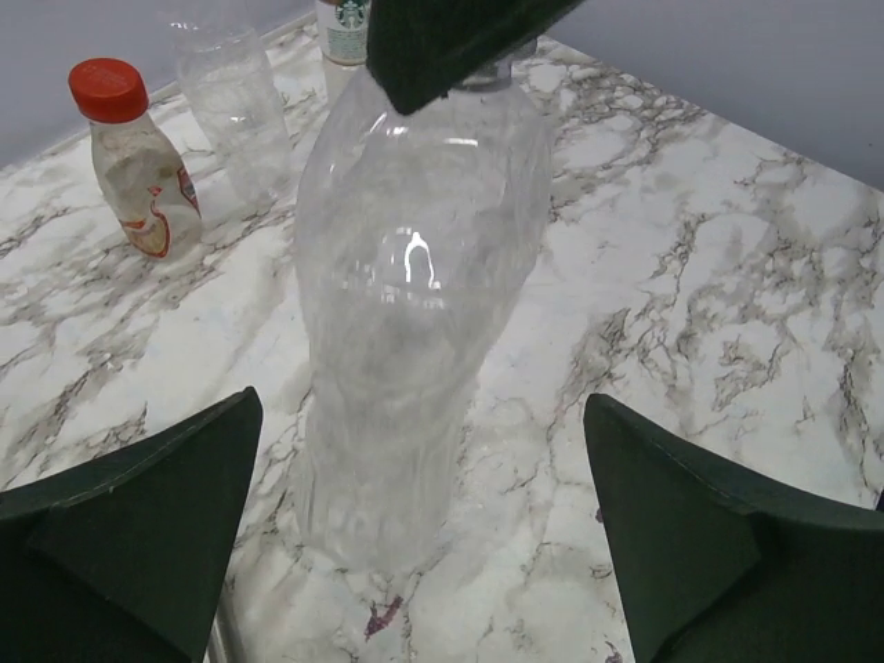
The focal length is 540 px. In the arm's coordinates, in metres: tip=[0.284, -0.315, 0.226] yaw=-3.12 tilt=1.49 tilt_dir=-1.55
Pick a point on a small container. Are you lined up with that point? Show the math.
Small container: at (142, 176)
Spot straight below the gripper: (419, 573)
Error right in the picture ~ -0.205 m
Error up in the picture ~ 0.242 m
Picture right, in the arm's axes = (cos(yaw), sin(yaw)) = (cos(-3.12), sin(-3.12)) = (-1.000, -0.022)
Picture up, in the arm's axes = (-sin(yaw), cos(yaw)) = (0.022, -1.000)
Move = error right * picture right + error up * picture up = -0.205 * (-1.000, -0.022) + 0.242 * (0.022, -1.000) = (0.210, -0.237) m
Target = tip + move = (0.284, -0.315) + (0.210, -0.237) = (0.494, -0.552) m
Length of the move = sqrt(0.210**2 + (-0.237)**2) = 0.317 m
Lined up (within 0.02 m)? 0.317 >= 0.02, so no
